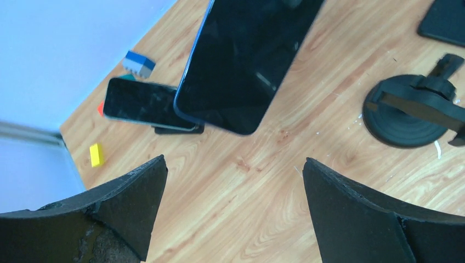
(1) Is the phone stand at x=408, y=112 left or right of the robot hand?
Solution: right
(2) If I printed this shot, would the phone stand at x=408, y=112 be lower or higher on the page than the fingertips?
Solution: higher
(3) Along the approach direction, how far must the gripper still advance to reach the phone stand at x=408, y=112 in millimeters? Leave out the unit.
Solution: 64
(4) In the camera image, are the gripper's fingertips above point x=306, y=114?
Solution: no
